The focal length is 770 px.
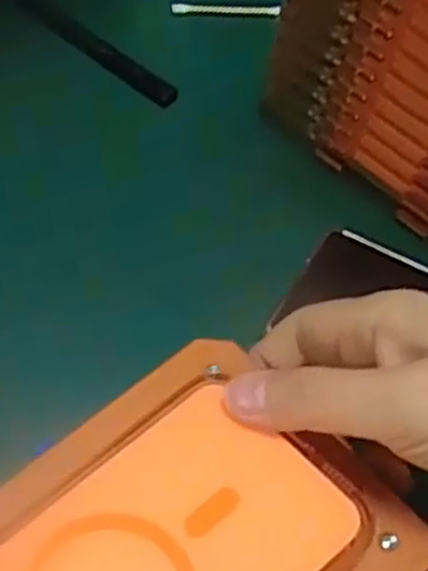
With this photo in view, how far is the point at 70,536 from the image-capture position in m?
0.23

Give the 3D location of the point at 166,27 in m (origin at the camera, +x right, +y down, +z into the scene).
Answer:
(-0.030, -0.149, 0.493)

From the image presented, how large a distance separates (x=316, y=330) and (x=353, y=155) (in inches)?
6.31

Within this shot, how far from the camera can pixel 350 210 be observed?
0.45 metres

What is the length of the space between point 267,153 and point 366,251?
10.8 centimetres

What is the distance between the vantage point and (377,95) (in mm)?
386

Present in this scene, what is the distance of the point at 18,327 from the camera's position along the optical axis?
581 mm

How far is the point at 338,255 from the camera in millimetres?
393

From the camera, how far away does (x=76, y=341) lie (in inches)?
23.30

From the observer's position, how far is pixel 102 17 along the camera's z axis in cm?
49.5

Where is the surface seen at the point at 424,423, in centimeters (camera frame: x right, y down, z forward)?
(6.0, 4.0, 22.3)

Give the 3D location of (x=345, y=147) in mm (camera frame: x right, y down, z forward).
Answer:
(65, -67, 417)

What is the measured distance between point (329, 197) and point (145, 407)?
226mm

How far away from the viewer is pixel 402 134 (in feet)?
1.26

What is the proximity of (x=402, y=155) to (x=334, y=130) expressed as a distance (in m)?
0.04

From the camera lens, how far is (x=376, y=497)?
0.26m

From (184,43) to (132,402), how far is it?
0.28 metres
